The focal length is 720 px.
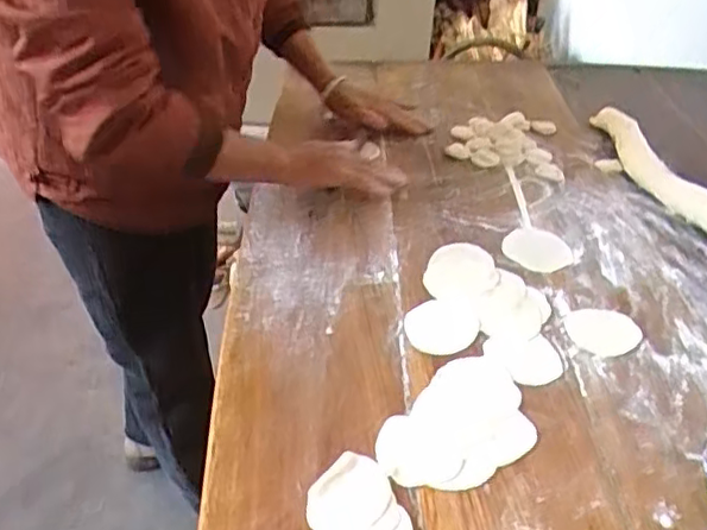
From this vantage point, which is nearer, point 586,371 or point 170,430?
point 586,371

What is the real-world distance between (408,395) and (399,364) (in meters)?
0.045

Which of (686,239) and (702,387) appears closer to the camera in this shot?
(702,387)

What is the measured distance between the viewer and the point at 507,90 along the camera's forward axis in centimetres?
125.5

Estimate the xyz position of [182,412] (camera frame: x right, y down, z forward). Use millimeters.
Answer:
(-267, 231, 1137)

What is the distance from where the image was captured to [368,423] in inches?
24.77

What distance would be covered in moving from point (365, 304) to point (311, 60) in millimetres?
654

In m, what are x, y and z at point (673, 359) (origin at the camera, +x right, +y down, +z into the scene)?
(0.316, 0.093, 0.709)

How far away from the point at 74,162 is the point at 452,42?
2038 mm

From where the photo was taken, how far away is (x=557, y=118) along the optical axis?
44.96 inches

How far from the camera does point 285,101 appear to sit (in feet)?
3.700

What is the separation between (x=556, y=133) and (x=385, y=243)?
41.8 cm

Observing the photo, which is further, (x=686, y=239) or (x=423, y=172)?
(x=423, y=172)

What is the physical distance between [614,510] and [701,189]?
529 millimetres

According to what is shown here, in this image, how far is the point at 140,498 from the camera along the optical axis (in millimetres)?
1437

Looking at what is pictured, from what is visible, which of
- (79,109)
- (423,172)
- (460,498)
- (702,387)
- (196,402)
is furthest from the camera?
(196,402)

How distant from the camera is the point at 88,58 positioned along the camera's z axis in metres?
0.805

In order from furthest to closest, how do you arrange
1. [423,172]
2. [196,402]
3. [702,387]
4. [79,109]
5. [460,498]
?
[196,402] → [423,172] → [79,109] → [702,387] → [460,498]

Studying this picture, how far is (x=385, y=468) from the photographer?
591mm

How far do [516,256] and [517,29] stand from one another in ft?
6.100

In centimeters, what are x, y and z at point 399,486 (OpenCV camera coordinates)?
(3.7, 17.7, 58.0)

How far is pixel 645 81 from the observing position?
1.345 m

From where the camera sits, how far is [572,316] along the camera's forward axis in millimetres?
755
